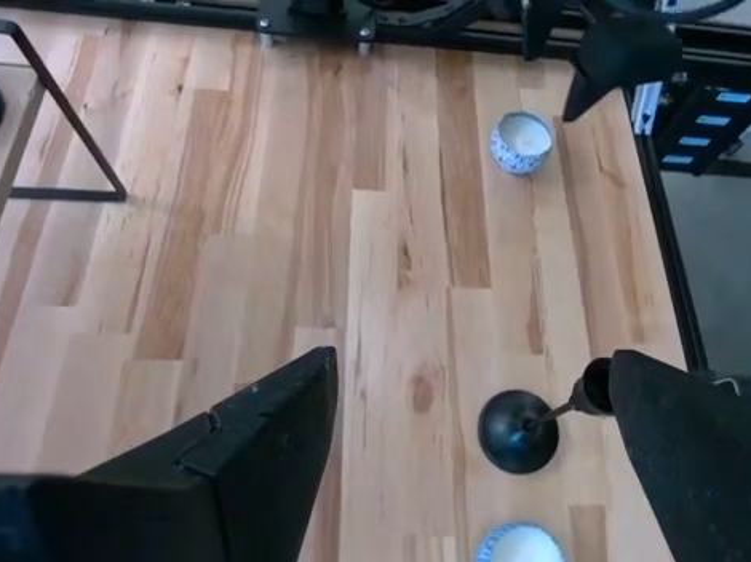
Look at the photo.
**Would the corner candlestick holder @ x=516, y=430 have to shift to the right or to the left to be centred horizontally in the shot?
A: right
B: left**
B

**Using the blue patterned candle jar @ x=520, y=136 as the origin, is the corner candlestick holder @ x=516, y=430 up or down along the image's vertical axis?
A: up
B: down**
B

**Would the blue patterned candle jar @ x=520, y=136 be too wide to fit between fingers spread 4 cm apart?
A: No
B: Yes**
B

